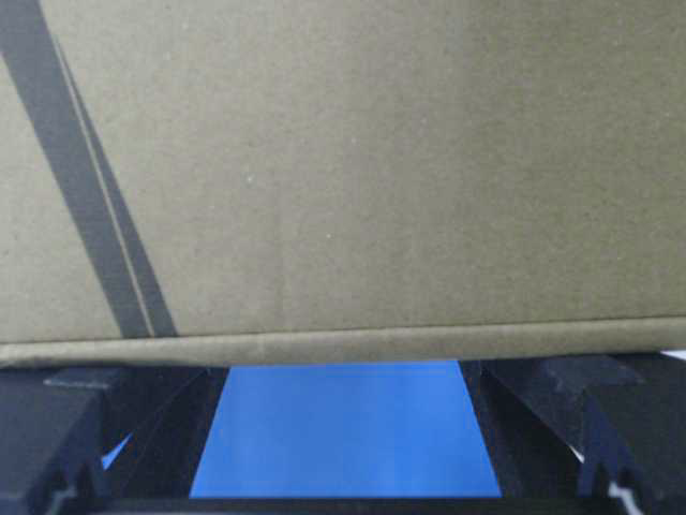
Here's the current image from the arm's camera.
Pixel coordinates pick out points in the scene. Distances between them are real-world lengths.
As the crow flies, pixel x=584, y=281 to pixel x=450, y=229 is 0.8 inches.
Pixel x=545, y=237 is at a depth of 3.7 inches.
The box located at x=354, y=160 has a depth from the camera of 3.6 inches.
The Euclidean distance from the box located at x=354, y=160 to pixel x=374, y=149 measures 0.1 inches.
